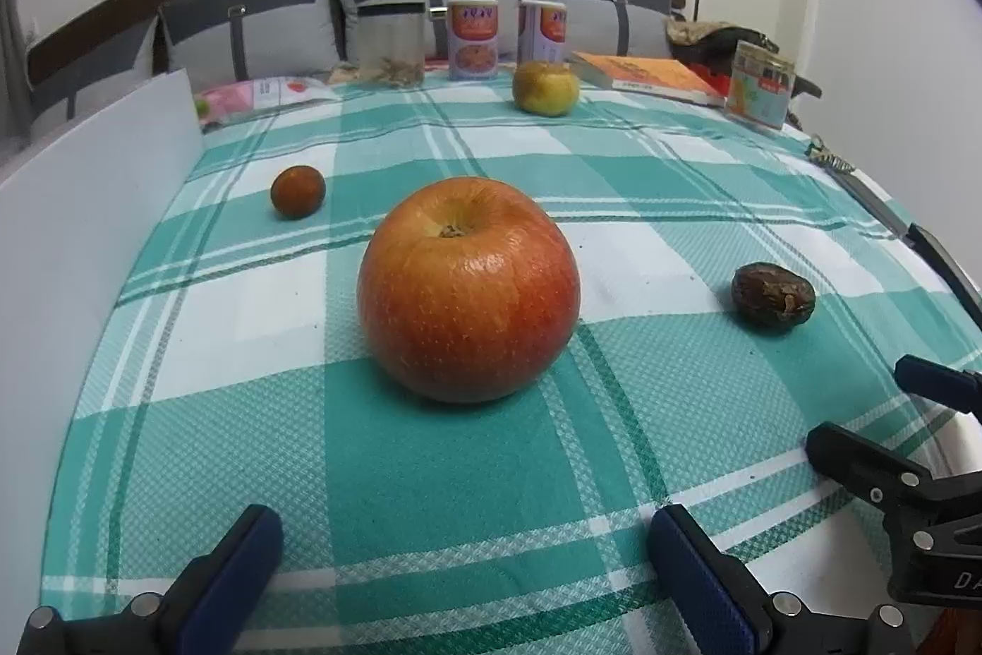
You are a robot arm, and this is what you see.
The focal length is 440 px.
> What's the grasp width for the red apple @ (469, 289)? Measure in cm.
~6.2 cm
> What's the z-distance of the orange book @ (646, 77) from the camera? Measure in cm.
~45.8 cm
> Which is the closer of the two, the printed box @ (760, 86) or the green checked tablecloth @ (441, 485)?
the green checked tablecloth
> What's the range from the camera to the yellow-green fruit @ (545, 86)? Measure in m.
~0.314 m
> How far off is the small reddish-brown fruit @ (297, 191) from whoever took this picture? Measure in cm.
~20.5 cm
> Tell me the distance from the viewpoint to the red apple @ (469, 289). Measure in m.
~0.100 m
